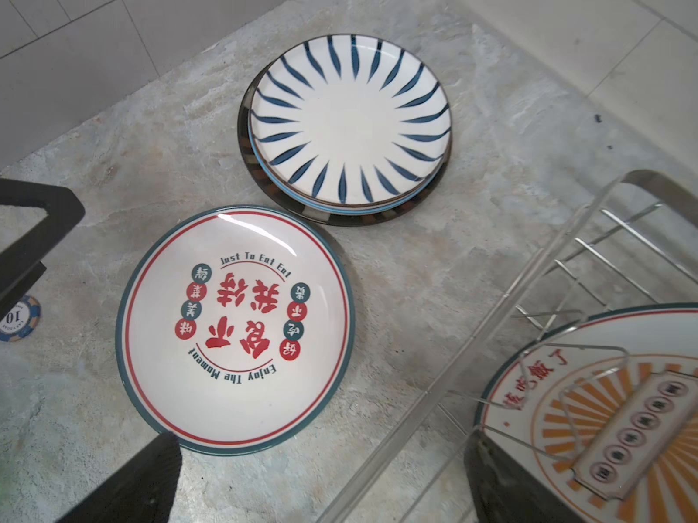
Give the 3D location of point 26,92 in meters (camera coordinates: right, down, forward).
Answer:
(-0.366, -0.180, 0.304)

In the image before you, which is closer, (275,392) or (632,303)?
(275,392)

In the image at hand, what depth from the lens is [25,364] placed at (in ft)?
0.728

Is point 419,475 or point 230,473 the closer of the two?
point 230,473

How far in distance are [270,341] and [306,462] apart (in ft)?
0.318

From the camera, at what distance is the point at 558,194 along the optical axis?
351 mm

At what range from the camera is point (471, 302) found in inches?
11.68

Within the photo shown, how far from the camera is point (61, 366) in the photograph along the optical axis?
0.741 feet

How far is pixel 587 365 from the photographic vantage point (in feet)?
0.723

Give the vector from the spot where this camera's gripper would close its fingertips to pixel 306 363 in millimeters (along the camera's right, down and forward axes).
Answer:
(-28, 29, 160)

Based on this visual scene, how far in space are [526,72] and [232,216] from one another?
1.308 feet

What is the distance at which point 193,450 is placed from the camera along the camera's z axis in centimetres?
20.6

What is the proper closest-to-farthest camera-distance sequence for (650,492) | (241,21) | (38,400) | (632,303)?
(650,492) < (38,400) < (632,303) < (241,21)

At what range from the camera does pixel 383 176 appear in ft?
0.971

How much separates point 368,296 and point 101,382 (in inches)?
9.70

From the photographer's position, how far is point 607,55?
1.285ft

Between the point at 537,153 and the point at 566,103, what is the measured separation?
0.085m

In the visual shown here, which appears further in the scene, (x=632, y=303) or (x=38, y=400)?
(x=632, y=303)

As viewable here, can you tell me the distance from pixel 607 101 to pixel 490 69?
0.145 metres

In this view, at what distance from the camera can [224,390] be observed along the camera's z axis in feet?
0.778

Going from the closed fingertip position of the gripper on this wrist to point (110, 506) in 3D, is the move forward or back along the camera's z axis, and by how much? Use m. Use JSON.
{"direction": "back", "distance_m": 0.036}

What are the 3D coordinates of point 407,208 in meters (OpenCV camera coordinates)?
(0.054, -0.046, 0.293)

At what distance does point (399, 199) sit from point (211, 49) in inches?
12.45

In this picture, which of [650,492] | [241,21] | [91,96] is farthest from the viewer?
[241,21]

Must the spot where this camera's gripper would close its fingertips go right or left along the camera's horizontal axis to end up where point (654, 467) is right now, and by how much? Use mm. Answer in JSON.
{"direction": "right", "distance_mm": 170}

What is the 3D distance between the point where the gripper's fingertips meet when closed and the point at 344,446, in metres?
0.171

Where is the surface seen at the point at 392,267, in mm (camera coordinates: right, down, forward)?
(41, 7, 299)
